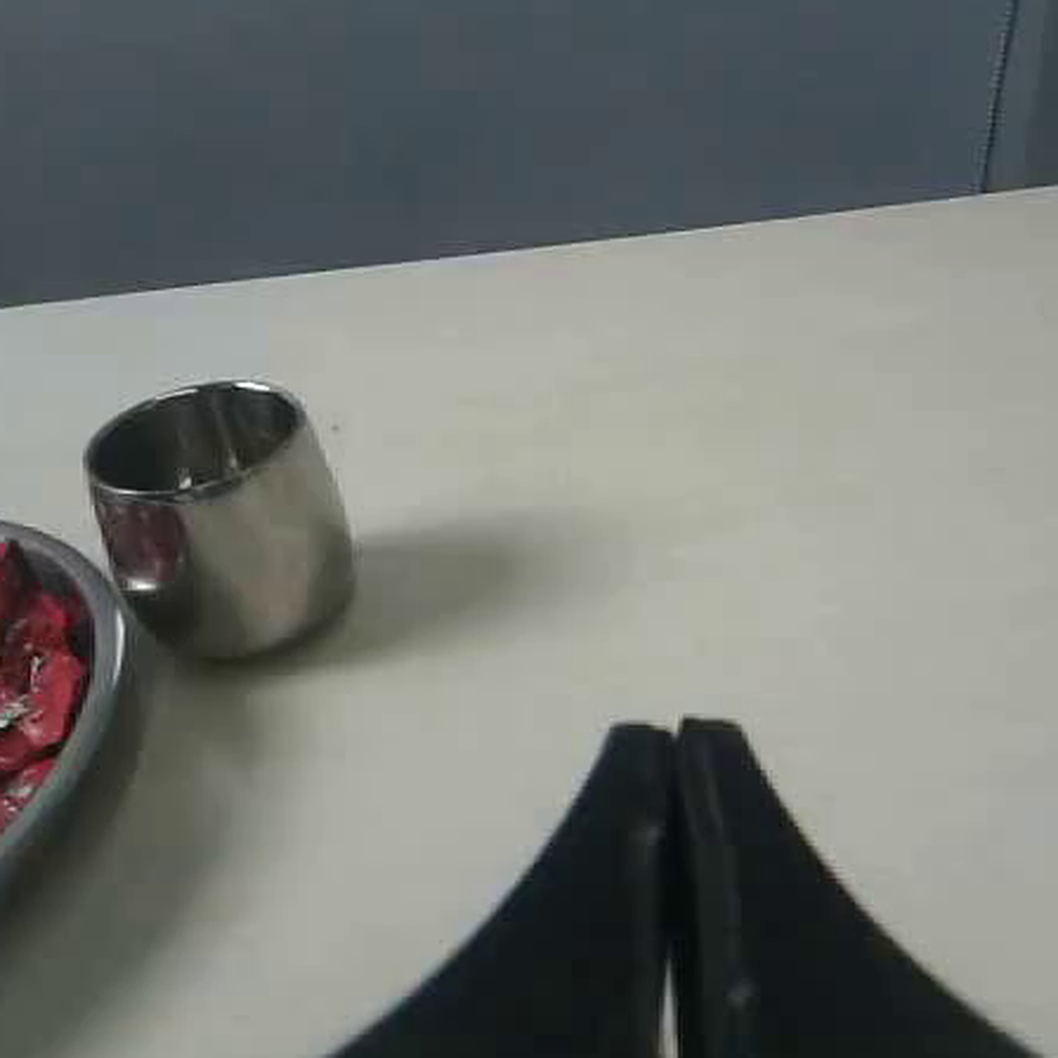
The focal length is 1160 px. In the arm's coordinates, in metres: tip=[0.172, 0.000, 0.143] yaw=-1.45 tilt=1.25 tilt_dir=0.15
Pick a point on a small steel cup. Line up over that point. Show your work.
Small steel cup: pixel (218, 516)
Going straight down, the gripper lands: below the picture
Offset right in the picture: about -0.147 m
Offset up in the picture: about 0.200 m
Picture right, in the arm's axes = (cos(yaw), sin(yaw)) = (cos(-1.45), sin(-1.45)) = (0.121, -0.993)
Picture up, in the arm's axes = (-sin(yaw), cos(yaw)) = (0.993, 0.121)
Move = offset right * picture right + offset up * picture up = -0.147 * (0.121, -0.993) + 0.200 * (0.993, 0.121) = (0.181, 0.170) m
Target = tip + move = (0.172, 0.000) + (0.181, 0.170) = (0.353, 0.170) m
Length of the move = sqrt(0.181^2 + 0.170^2) = 0.248 m
Lined up before moving (within 0.02 m)? 0.248 >= 0.02, so no
